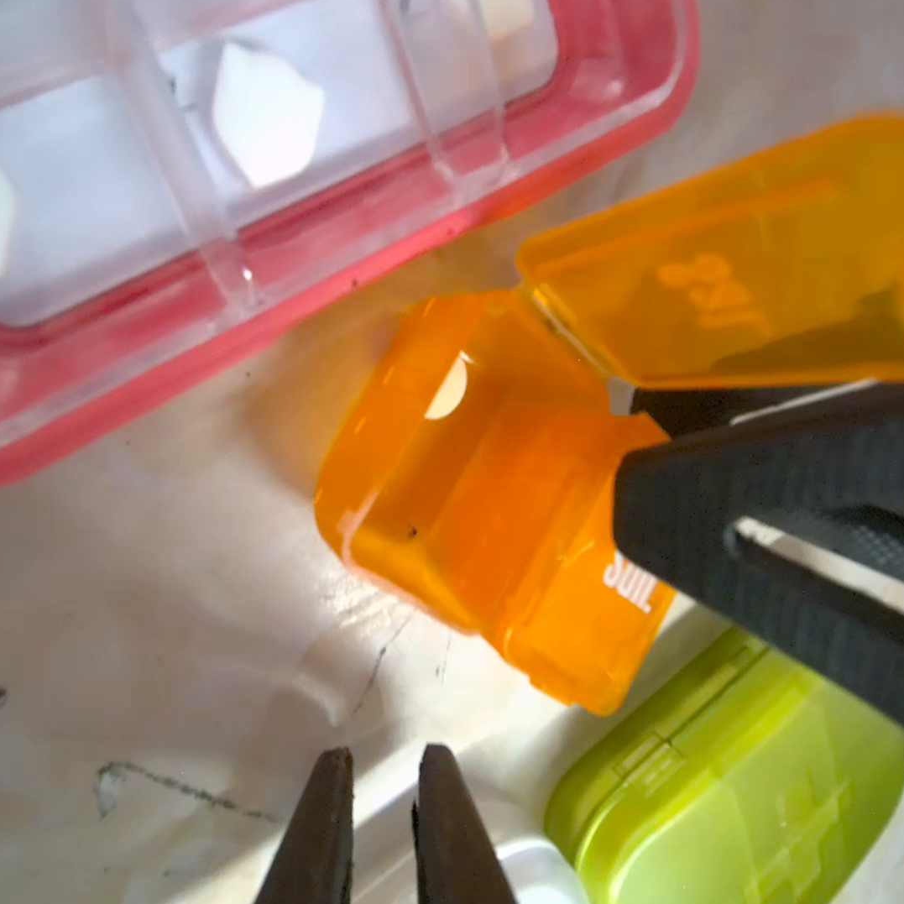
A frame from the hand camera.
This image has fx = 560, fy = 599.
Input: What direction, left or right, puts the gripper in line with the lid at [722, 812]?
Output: right
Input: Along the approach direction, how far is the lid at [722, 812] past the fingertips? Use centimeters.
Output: 1.1
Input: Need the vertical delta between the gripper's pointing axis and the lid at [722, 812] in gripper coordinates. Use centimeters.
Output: down 2.2
